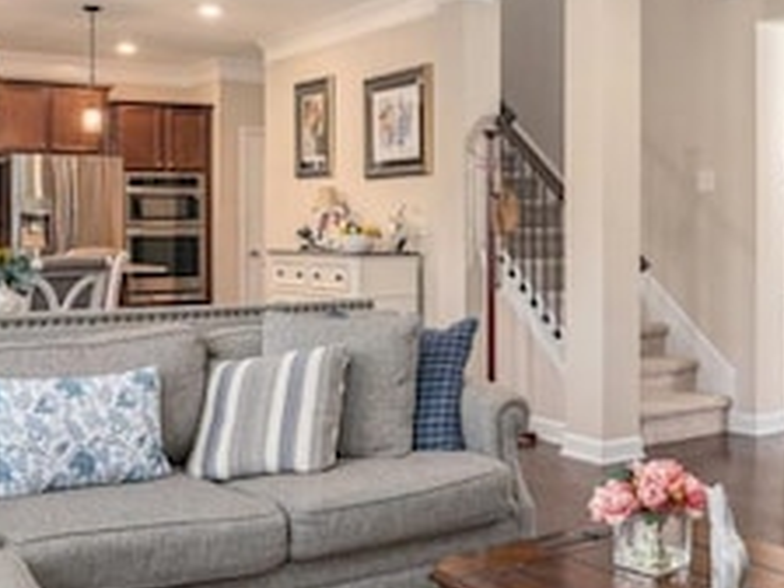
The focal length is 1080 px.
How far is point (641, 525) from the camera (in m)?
2.340
